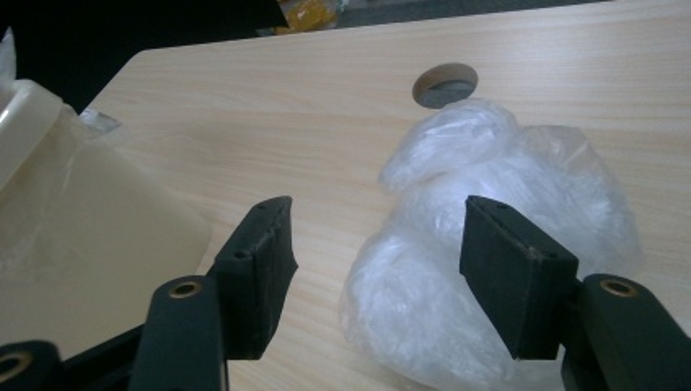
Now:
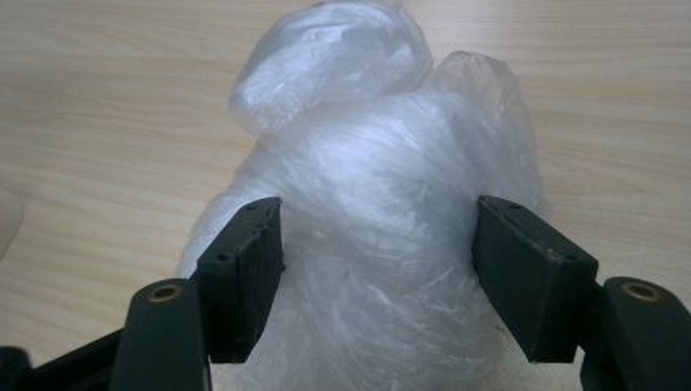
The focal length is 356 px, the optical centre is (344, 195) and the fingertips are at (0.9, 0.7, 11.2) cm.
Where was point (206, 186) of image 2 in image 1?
[348, 219]
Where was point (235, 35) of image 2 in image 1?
[365, 94]
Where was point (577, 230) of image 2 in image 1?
[673, 272]
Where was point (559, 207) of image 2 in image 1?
[665, 252]
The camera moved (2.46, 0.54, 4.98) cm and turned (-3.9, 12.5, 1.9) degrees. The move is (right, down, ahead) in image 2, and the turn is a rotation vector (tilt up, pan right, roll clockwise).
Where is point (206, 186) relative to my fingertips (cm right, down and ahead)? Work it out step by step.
In image 1: (348, 219)
Lens distortion: small
Without the rotation = (348, 219) rotated by (3.9, -12.5, -1.9) degrees = (270, 196)
Parallax in x = 270 - 206 = 64 px
Pixels from centre = 270 - 344 = -74 px
Depth = (focal length · move right - pixels from centre · move ahead) / parallax = (356 · 2.46 - (-74) · 4.98) / 64 = (875.76 - (-368.52)) / 64 = 1244.28 / 64 = 19.4 cm
Right of the camera = (x - centre x) · depth / focal length = (206 - 344) · 19.4 / 356 = -7.5 cm
Down from the camera = (y - centre y) · depth / focal length = (186 - 195) · 19.4 / 356 = -0.5 cm
From the fingertips = (right, down, depth) - fingertips = (-7.5, -0.5, 19.4) - (0.9, 0.7, 11.2) = (-8.4, -1.2, 8.2) cm
Between the fingers? no
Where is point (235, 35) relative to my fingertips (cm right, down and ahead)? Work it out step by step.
In image 1: (365, 94)
Lens distortion: small
Without the rotation = (365, 94) rotated by (3.9, -12.5, -1.9) degrees = (282, 66)
Parallax in x = 282 - 235 = 47 px
Pixels from centre = 282 - 344 = -62 px
Depth = (focal length · move right - pixels from centre · move ahead) / parallax = (356 · 2.46 - (-62) · 4.98) / 47 = (875.76 - (-308.76)) / 47 = 1184.52 / 47 = 25.2 cm
Right of the camera ≈ -7.8 cm
Down from the camera ≈ -11.4 cm
From the fingertips = (right, down, depth) - fingertips = (-7.8, -11.4, 25.2) - (0.9, 0.7, 11.2) = (-8.7, -12.1, 14.0) cm
Between the fingers? no
